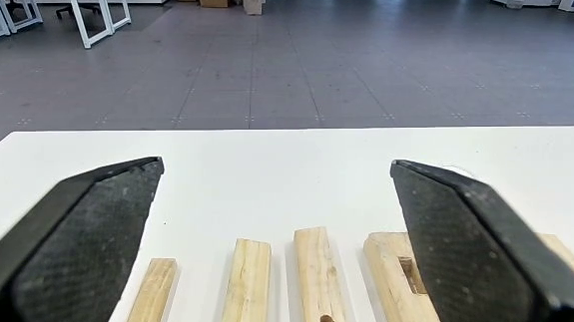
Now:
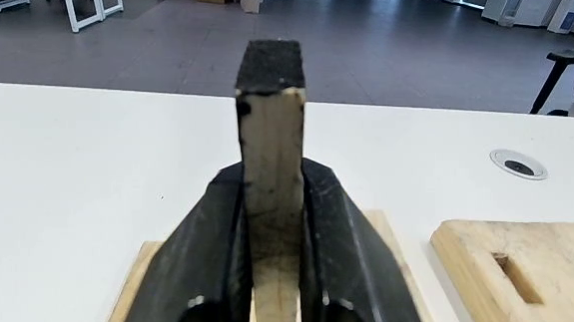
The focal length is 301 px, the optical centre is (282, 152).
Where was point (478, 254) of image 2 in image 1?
[388, 258]
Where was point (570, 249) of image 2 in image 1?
hidden
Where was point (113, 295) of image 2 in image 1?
[131, 296]
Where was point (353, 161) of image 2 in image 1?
[316, 182]
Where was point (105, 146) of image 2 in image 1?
hidden
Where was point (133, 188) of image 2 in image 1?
hidden
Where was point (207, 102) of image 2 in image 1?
[201, 134]
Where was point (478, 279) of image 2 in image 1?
[384, 277]
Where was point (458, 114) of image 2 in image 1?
[417, 130]
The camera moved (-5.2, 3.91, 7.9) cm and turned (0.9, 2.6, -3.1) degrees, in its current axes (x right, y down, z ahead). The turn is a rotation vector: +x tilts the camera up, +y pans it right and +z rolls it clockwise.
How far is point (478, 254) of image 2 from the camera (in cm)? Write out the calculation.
Match in image 1: (388, 258)
Lens distortion: small
With the camera's turn undone = (388, 258) rotated by (-0.9, -2.6, 3.1) degrees = (368, 267)
Shift in x = 368 - 478 = -110 px
Pixels from centre = 368 - 282 = 86 px
Depth = (focal length · move right - pixels from centre · move ahead) / shift = (301 · (-5.2) - 86 · 7.9) / (-110) = (-1565.2 - 679.4) / (-110) = -2244.6 / (-110) = 20.4 cm
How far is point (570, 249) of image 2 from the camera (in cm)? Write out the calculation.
Match in image 1: hidden, so can't triangulate
Estimated depth ≈ 21.4 cm
